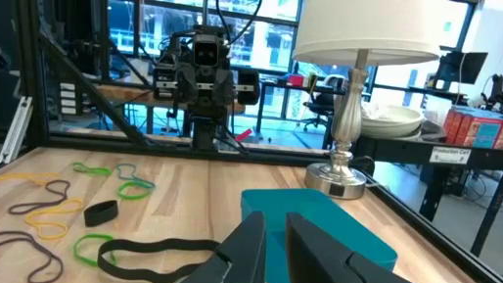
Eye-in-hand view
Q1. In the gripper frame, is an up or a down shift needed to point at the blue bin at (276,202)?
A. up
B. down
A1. B.

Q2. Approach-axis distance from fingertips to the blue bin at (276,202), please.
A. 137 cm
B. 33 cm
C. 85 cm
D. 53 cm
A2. B.

